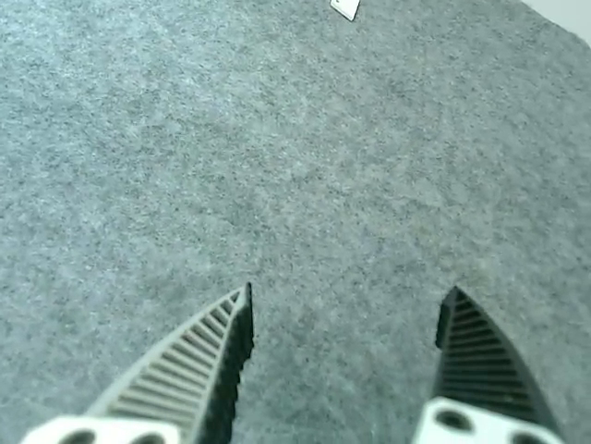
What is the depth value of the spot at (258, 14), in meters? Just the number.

0.214

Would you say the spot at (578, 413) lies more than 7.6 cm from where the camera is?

Yes.

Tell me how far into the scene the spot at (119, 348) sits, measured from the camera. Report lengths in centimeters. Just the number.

14.2

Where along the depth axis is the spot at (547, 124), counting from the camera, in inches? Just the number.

9.4

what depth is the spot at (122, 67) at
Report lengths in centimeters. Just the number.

18.4

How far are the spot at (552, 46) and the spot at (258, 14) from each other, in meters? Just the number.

0.188

